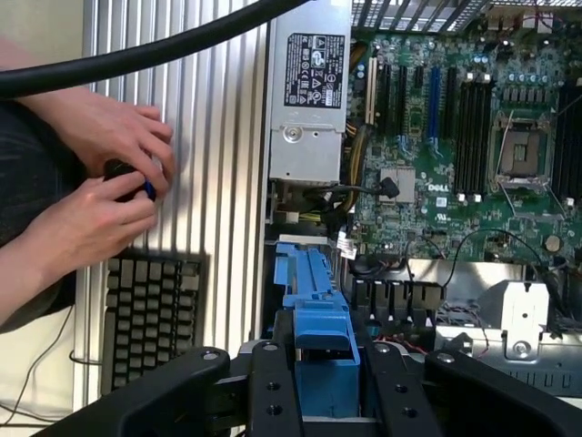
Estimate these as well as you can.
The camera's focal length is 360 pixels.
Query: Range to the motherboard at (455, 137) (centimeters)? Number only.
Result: 45.9
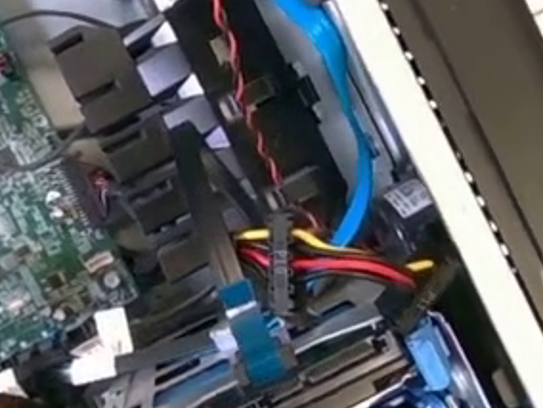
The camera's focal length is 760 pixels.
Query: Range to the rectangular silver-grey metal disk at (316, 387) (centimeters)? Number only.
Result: 22.6
